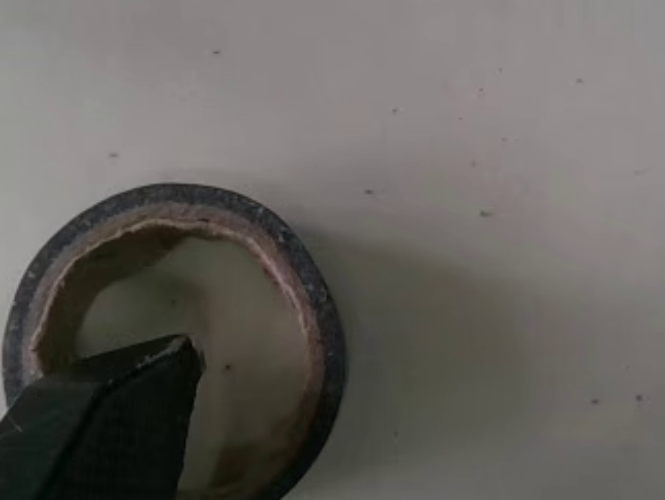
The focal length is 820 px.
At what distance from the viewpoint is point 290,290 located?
0.105 m

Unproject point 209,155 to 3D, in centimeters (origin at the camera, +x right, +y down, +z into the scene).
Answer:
(-1.6, -1.3, 11.3)

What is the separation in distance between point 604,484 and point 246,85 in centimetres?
7.3

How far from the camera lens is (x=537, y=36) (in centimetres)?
11.5

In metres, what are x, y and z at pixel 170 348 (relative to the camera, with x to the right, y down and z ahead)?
(-0.019, 0.012, 0.097)

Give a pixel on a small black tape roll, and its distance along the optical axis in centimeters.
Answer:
(323, 323), 10.4 centimeters

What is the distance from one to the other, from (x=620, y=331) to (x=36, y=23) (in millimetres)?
92

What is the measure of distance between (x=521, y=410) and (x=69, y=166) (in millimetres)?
69

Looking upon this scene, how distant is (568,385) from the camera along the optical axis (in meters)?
0.105

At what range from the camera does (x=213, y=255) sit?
11.0 cm

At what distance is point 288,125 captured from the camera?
0.373 feet

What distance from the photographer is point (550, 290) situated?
108mm

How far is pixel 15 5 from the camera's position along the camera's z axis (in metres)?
0.120

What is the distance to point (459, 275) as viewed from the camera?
109mm

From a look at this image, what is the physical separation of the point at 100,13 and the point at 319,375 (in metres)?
0.060
